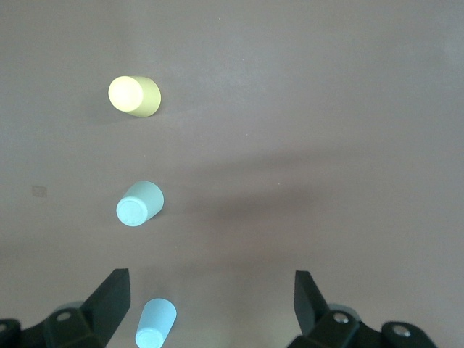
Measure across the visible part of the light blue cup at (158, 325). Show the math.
Physical size ~ 6.5 cm
Edge pixels: (140, 319), (170, 330)
Apparent size = sqrt((170 - 140)**2 + (330 - 319)**2) = 32 px
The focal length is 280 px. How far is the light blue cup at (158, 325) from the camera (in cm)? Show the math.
Depth = focal length * physical size / apparent size = 280 * 6.5 / 32 = 56.9 cm
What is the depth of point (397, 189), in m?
0.572
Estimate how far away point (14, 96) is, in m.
0.534
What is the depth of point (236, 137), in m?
0.551
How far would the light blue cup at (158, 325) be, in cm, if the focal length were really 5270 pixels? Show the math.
Depth = focal length * physical size / apparent size = 5270 * 6.5 / 32 = 1070.5 cm
